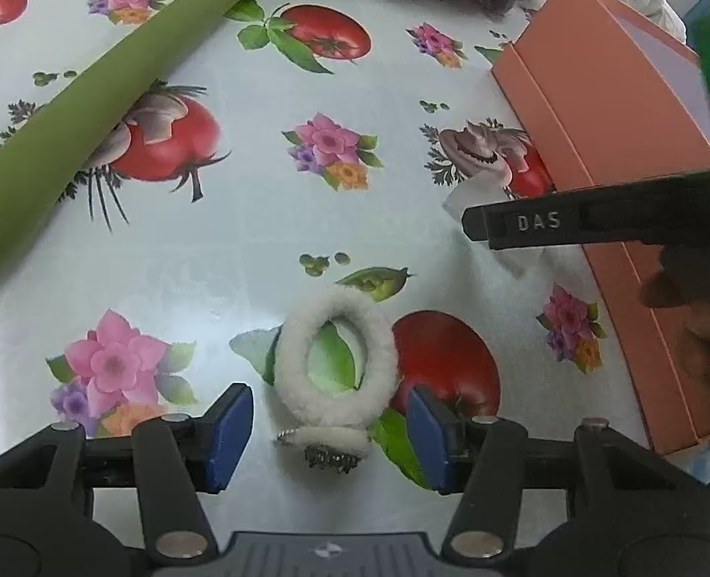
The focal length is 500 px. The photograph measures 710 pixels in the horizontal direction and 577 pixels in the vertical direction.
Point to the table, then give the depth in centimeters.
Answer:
(212,254), 22.0 centimeters

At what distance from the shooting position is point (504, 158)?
34.9cm

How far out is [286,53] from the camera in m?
0.31

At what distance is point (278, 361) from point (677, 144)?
268mm

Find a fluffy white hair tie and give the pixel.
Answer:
[336, 371]

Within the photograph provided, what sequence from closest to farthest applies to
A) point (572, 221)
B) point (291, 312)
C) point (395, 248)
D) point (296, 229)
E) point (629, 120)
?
point (572, 221)
point (291, 312)
point (296, 229)
point (395, 248)
point (629, 120)

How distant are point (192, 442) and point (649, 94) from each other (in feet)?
1.08

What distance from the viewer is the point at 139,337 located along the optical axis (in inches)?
7.45

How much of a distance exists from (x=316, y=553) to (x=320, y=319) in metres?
0.16

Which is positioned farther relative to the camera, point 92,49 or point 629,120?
point 629,120

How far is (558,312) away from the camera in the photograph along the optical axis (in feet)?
0.96

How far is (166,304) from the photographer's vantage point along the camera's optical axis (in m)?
0.20

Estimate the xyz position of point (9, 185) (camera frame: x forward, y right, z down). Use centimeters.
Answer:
(16.5, -14.0, -4.2)

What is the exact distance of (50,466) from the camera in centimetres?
7.8

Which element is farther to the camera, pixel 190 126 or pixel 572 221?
pixel 190 126

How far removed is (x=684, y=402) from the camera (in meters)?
0.26

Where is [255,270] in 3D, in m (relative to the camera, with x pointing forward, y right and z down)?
(0.225, -0.045, -0.008)

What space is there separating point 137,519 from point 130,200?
0.461 feet

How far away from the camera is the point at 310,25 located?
0.34 m
